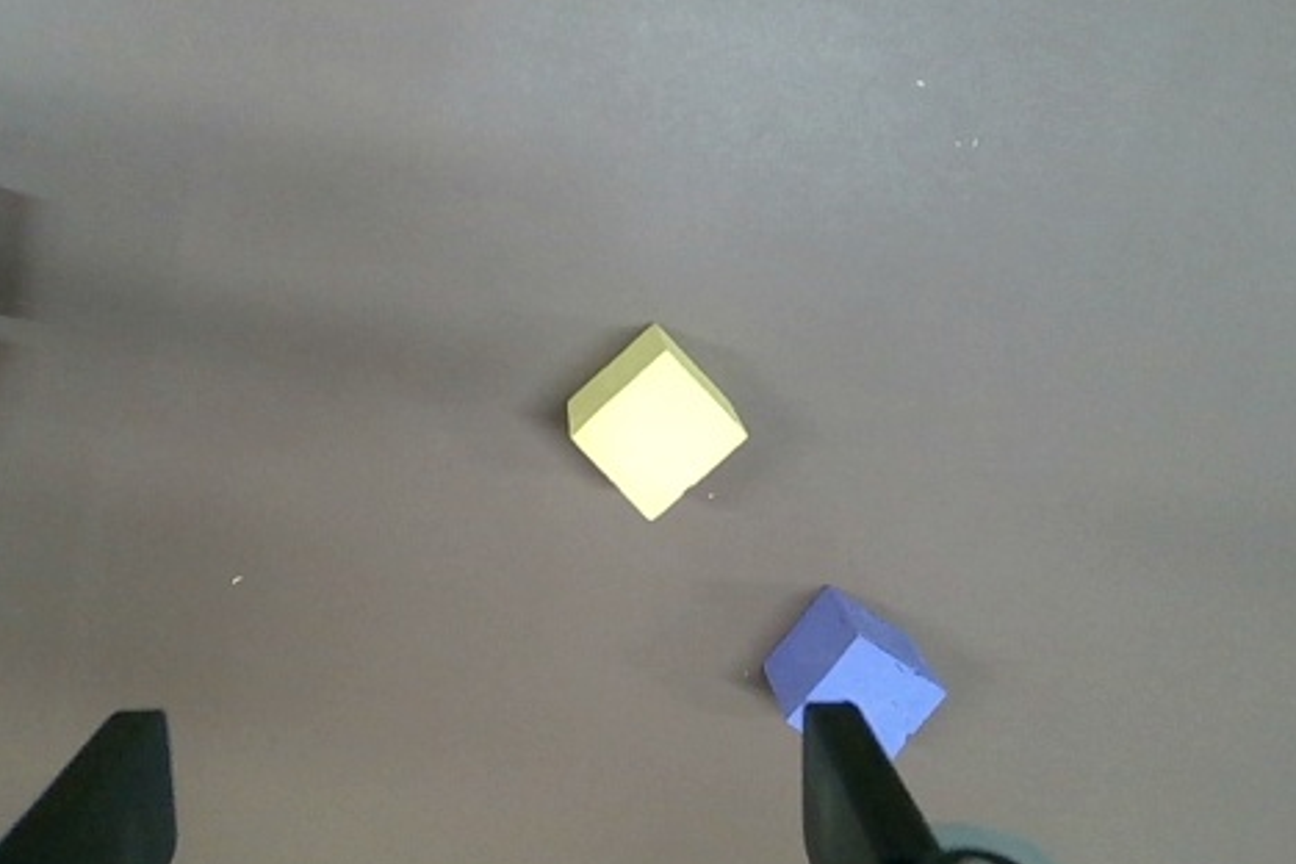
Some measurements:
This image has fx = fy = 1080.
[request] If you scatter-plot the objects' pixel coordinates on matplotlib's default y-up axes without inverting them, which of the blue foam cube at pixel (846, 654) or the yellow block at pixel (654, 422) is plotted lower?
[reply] the yellow block
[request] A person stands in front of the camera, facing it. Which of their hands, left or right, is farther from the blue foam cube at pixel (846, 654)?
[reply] right
